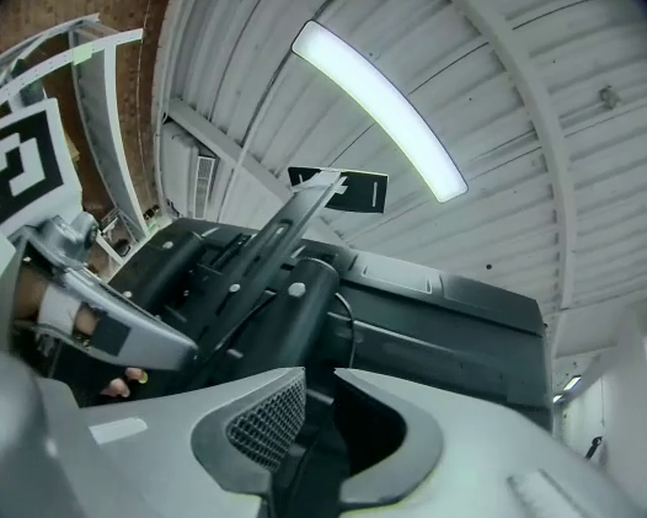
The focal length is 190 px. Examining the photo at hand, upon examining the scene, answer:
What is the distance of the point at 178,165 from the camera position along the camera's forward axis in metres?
1.722

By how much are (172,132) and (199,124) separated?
1.086 feet

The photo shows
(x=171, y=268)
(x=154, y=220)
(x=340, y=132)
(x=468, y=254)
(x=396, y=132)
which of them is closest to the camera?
(x=171, y=268)

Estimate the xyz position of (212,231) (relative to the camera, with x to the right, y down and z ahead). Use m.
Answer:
(-0.323, -0.083, 0.496)

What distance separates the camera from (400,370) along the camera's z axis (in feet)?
0.476

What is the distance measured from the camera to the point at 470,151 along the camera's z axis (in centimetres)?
93.3

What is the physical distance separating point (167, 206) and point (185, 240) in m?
3.350

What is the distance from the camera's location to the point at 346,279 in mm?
321

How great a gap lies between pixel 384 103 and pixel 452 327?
96.2cm

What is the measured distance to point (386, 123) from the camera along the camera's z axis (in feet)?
2.571

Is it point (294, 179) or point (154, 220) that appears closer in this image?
point (294, 179)

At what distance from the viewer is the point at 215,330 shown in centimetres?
17.4

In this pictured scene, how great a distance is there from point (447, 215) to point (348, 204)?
49.53 inches

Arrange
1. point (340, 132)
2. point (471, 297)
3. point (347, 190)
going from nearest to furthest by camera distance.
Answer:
1. point (471, 297)
2. point (347, 190)
3. point (340, 132)

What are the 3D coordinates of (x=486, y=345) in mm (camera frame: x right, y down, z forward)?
(240, 121, 205)

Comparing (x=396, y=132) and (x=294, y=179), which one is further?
(x=396, y=132)

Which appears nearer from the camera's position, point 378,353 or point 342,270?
point 378,353

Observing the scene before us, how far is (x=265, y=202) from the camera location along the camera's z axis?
2.030m

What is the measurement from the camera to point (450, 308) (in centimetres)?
26.5

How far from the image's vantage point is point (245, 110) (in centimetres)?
133.0

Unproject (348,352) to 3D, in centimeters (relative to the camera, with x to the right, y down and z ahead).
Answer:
(2.4, 8.7, 16.0)

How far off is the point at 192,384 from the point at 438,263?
76.92 inches

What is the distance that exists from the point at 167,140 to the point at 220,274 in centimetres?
236.9
